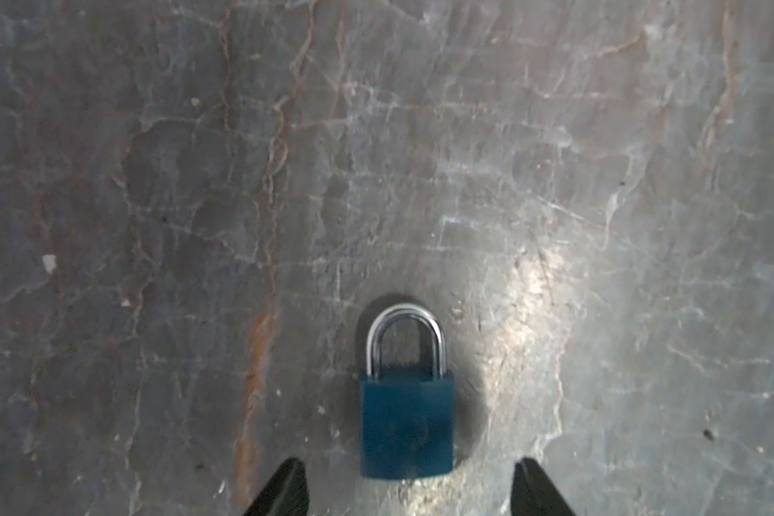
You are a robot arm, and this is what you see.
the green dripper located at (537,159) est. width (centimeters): no green dripper in this image
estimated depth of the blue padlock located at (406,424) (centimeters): 10.4
